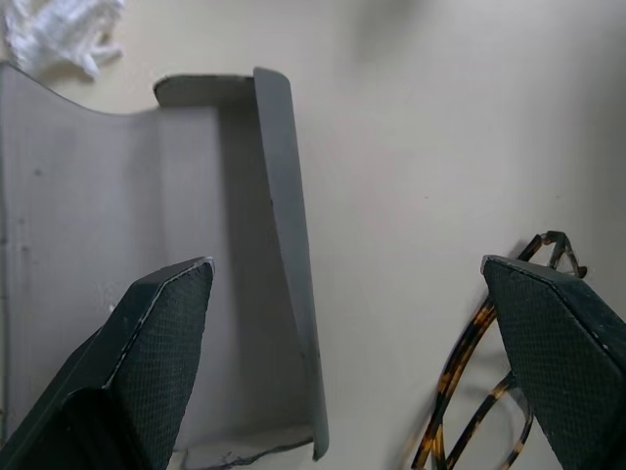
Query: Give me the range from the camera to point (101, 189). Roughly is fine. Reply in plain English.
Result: 168 mm from the camera.
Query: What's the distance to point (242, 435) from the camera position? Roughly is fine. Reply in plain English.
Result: Close to 152 mm.
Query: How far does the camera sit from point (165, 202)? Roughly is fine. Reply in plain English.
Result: Roughly 170 mm.
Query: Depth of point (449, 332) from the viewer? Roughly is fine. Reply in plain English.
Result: About 173 mm from the camera.
